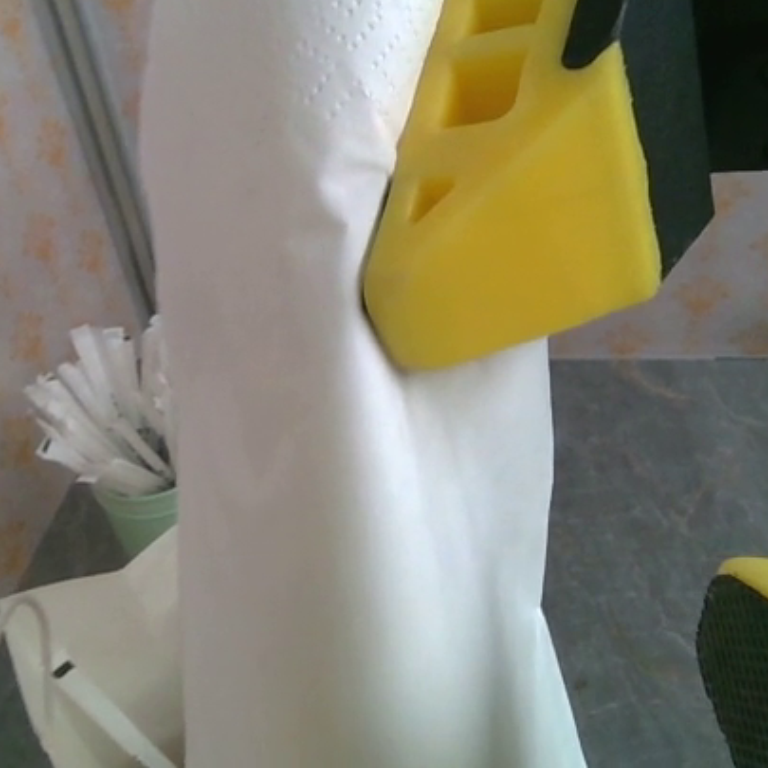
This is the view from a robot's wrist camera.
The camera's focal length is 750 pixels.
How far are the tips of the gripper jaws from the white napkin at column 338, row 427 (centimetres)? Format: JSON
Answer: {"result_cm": 2.3}
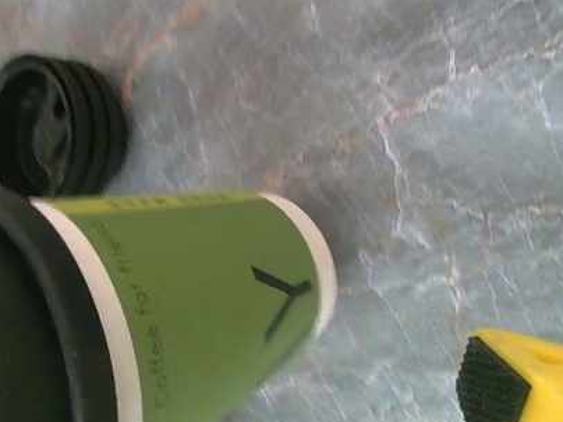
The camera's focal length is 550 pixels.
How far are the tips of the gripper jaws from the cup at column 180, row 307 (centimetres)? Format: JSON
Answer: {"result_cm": 4.0}
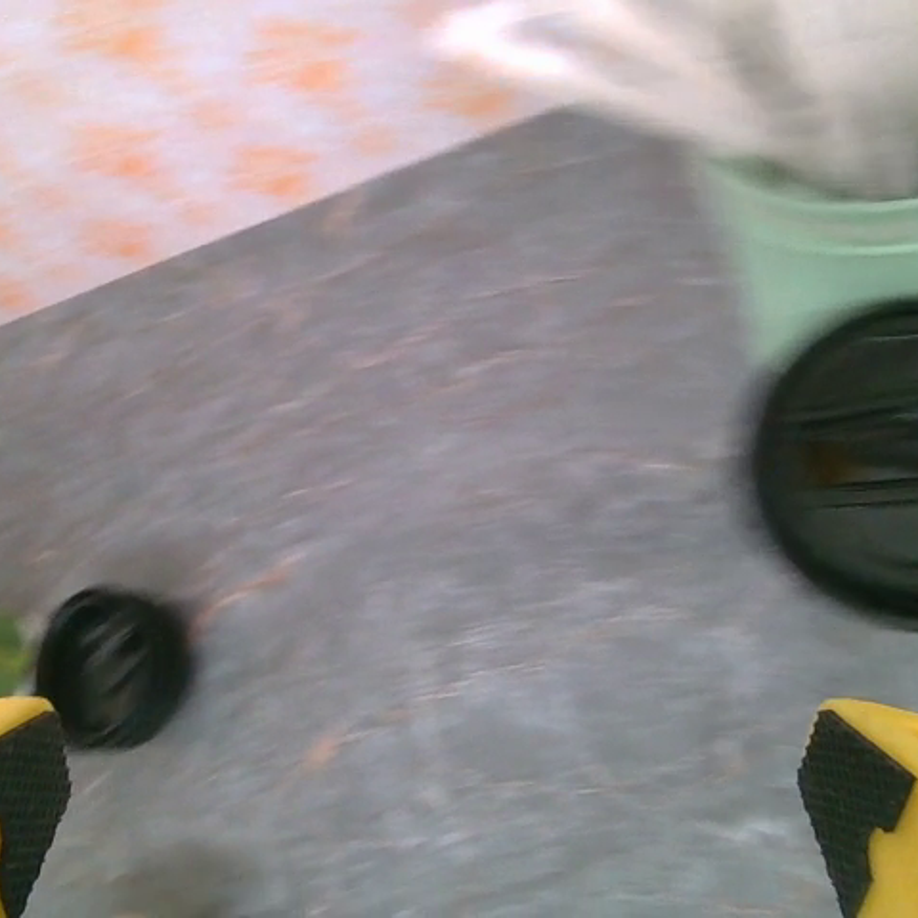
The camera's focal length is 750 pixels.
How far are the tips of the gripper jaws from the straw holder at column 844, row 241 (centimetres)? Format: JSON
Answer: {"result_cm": 16.9}
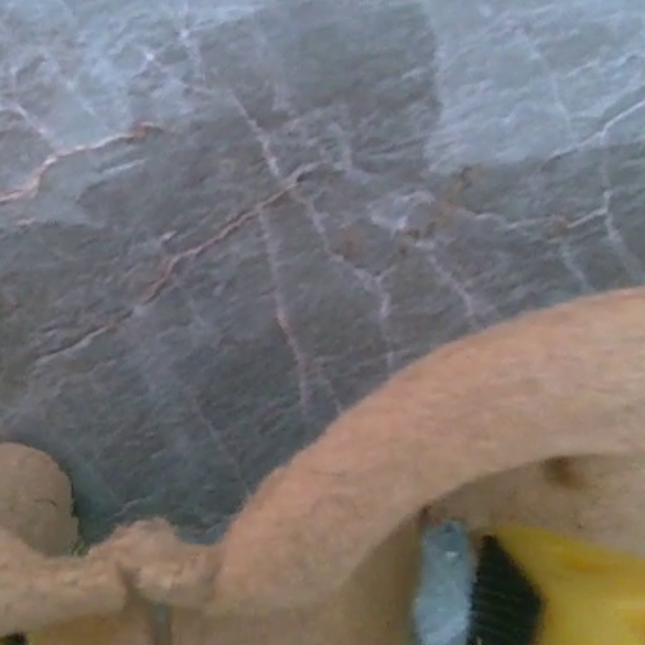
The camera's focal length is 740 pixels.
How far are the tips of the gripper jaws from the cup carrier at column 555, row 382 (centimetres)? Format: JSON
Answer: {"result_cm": 4.8}
